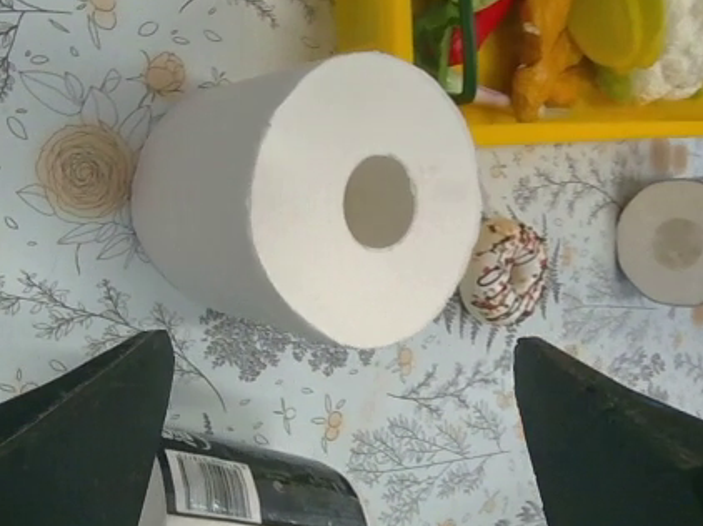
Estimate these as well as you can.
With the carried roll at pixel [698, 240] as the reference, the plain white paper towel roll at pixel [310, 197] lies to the left in the picture.
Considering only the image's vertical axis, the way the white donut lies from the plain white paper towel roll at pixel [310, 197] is down.
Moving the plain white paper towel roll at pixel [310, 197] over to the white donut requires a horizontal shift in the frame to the right.
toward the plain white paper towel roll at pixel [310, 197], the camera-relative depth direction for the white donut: closer
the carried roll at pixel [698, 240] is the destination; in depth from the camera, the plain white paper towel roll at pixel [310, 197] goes farther
